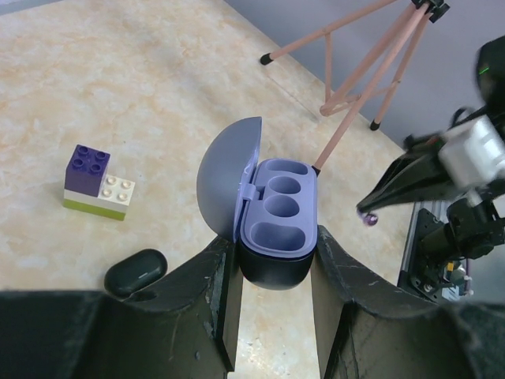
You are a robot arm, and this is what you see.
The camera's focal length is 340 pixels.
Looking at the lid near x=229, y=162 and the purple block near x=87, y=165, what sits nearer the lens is the lid.
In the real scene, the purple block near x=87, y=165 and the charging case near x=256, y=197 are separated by 267 mm, point to point.
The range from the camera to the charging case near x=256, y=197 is 129 mm.
